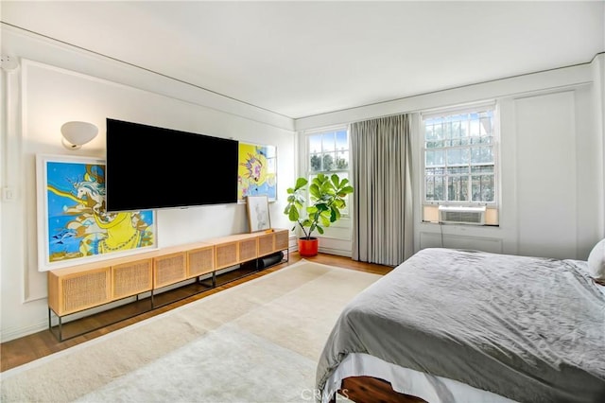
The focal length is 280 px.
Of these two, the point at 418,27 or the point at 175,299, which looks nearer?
the point at 418,27

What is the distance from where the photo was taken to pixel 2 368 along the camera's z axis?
2049 millimetres

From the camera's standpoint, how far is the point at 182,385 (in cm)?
185

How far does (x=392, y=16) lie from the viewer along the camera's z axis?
2357 millimetres

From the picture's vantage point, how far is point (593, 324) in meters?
1.43

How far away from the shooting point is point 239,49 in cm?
289

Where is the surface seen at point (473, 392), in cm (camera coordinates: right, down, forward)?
(77, 86, 125)

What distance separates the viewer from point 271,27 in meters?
2.51

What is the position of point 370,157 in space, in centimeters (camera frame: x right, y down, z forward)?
(119, -78, 492)

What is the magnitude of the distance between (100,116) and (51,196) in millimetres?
970

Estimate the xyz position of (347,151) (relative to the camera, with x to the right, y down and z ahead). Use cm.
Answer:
(87, -96, 541)

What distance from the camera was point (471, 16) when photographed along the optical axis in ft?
7.77

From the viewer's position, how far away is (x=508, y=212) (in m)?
3.82

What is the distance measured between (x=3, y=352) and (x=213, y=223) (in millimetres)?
2404

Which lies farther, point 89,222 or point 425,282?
point 89,222

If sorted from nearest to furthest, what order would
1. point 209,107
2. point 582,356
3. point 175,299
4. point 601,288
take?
point 582,356
point 601,288
point 175,299
point 209,107

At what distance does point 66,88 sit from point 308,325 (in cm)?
334

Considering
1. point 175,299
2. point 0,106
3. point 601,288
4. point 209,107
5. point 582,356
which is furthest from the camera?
point 209,107

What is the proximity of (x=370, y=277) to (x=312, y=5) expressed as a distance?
3.40 meters

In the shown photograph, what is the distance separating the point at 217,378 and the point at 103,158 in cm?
250

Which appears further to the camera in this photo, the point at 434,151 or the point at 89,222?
the point at 434,151

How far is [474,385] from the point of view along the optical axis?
4.04 feet

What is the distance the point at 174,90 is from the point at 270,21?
189 cm
